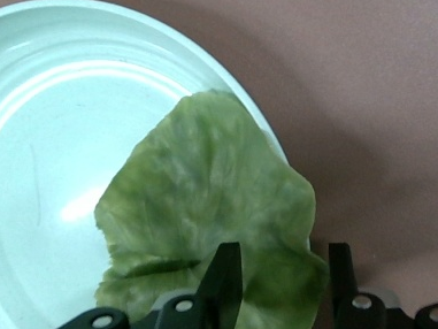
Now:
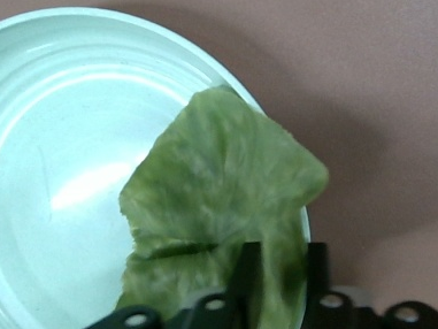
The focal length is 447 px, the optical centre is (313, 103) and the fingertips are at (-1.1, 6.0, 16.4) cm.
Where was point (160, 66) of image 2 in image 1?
[159, 65]
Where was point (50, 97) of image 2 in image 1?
[44, 93]
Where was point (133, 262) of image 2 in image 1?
[109, 280]
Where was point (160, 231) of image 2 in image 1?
[138, 248]
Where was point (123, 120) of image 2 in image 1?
[119, 121]
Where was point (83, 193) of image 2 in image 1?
[73, 197]
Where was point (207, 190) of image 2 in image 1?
[190, 202]
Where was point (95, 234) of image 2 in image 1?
[84, 241]
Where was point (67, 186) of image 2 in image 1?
[57, 189]
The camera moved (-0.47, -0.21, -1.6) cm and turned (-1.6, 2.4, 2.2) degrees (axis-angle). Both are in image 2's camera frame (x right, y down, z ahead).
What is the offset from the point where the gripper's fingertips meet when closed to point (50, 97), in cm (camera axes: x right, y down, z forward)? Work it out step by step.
Same point in image 1: (44, 93)
Lens distortion: small
Corrected for the turn = (44, 93) rotated by (1.6, -2.4, -2.2) degrees = (17, 91)
Parallax in x = 17 - 50 = -33 px
Pixels from centre = 17 - 313 = -296 px
Depth = (focal length * move right - pixels from centre * move ahead) / parallax = (447 * (-0.47) - (-296) * (-1.6)) / (-33) = (-210.09 - 473.6) / (-33) = -683.69 / (-33) = 20.7 cm
Right of the camera = (x - centre x) * depth / focal length = (50 - 313) * 20.7 / 447 = -12.2 cm
Down from the camera = (y - centre y) * depth / focal length = (97 - 103) * 20.7 / 447 = -0.3 cm
From the fingertips = (right, down, depth) - fingertips = (-12.2, -0.3, 20.7) - (-1.1, 6.0, 16.4) = (-11.1, -6.3, 4.3) cm
Would the fingertips close on that exact spot? no
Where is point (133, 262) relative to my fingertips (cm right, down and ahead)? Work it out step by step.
Same point in image 1: (109, 280)
Lens distortion: small
Corrected for the turn = (109, 280) rotated by (1.6, -2.4, -2.2) degrees = (95, 277)
Parallax in x = 95 - 133 = -38 px
Pixels from centre = 95 - 313 = -218 px
Depth = (focal length * move right - pixels from centre * move ahead) / parallax = (447 * (-0.47) - (-218) * (-1.6)) / (-38) = (-210.09 - 348.8) / (-38) = -558.89 / (-38) = 14.7 cm
Right of the camera = (x - centre x) * depth / focal length = (133 - 313) * 14.7 / 447 = -5.9 cm
Down from the camera = (y - centre y) * depth / focal length = (262 - 103) * 14.7 / 447 = 5.2 cm
From the fingertips = (right, down, depth) - fingertips = (-5.9, 5.2, 14.7) - (-1.1, 6.0, 16.4) = (-4.8, -0.8, -1.7) cm
Would the fingertips close on that exact spot? maybe
